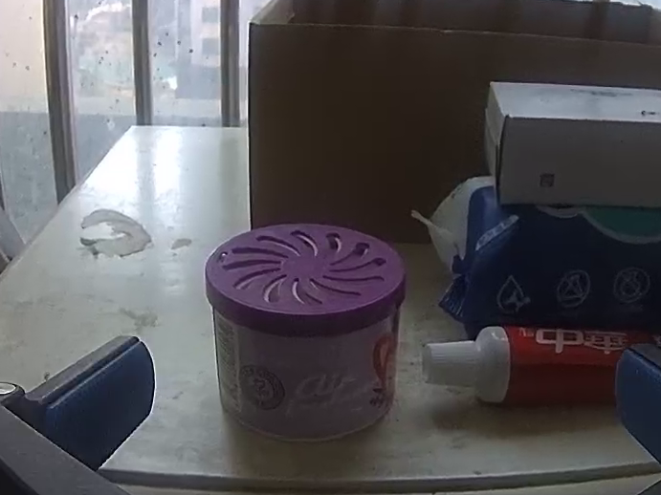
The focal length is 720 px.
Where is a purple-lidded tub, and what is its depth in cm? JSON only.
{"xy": [305, 302], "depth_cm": 20.6}
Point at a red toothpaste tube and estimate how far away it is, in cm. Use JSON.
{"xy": [528, 367], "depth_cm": 23.0}
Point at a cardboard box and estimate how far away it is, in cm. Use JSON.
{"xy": [369, 82], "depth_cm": 33.1}
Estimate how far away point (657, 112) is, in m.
0.265
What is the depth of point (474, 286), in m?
0.255
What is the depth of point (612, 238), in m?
0.261
